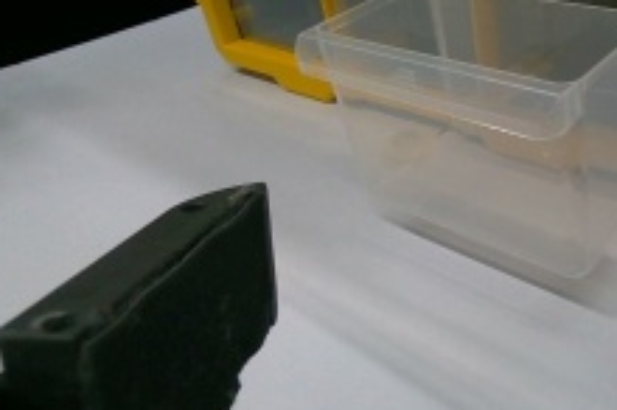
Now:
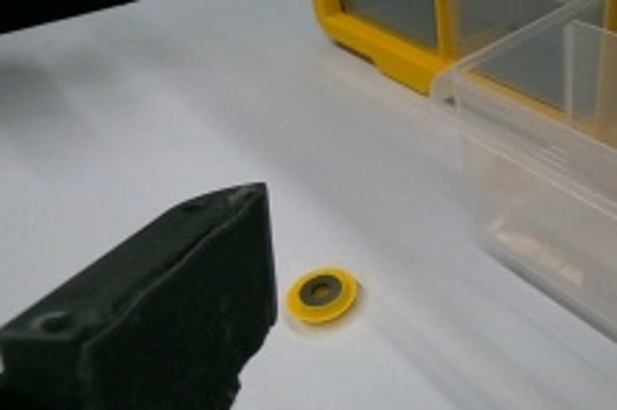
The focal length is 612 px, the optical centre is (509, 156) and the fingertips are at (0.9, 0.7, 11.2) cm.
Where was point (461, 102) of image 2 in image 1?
[328, 55]
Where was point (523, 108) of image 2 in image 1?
[381, 47]
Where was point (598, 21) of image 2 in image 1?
out of view
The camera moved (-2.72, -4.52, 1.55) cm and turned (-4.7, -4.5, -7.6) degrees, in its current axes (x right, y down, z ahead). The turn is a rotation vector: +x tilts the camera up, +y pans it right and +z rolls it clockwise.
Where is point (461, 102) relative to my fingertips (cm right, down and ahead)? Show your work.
In image 1: (328, 55)
Lens distortion: small
Without the rotation = (328, 55) rotated by (4.7, 4.5, 7.6) degrees = (394, -15)
Shift in y = -15 - 102 = -117 px
Pixels from centre = -15 - 156 = -171 px
Depth = (focal length × move down - pixels from centre × move ahead) / shift = (612 × (-4.52) - (-171) × 1.55) / (-117) = (-2766.24 - (-265.05)) / (-117) = -2501.19 / (-117) = 21.4 cm
Right of the camera = (x - centre x) × depth / focal length = (461 - 509) × 21.4 / 612 = -1.7 cm
Down from the camera = (y - centre y) × depth / focal length = (102 - 156) × 21.4 / 612 = -1.9 cm
Offset = (right, down, depth) - fingertips = (-1.7, -1.9, 21.4) - (0.9, 0.7, 11.2) = (-2.6, -2.6, 10.2) cm
Is that point where the fingertips would close? no
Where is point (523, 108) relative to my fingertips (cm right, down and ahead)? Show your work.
In image 1: (381, 47)
Lens distortion: small
Without the rotation = (381, 47) rotated by (4.7, 4.5, 7.6) degrees = (447, -17)
Shift in y = -17 - 108 = -125 px
Pixels from centre = -17 - 156 = -173 px
Depth = (focal length × move down - pixels from centre × move ahead) / shift = (612 × (-4.52) - (-173) × 1.55) / (-125) = (-2766.24 - (-268.15)) / (-125) = -2498.09 / (-125) = 20.0 cm
Right of the camera = (x - centre x) × depth / focal length = (523 - 509) × 20.0 / 612 = 0.5 cm
Down from the camera = (y - centre y) × depth / focal length = (108 - 156) × 20.0 / 612 = -1.6 cm
Offset = (right, down, depth) - fingertips = (0.5, -1.6, 20.0) - (0.9, 0.7, 11.2) = (-0.4, -2.3, 8.8) cm
Is that point where the fingertips would close? no
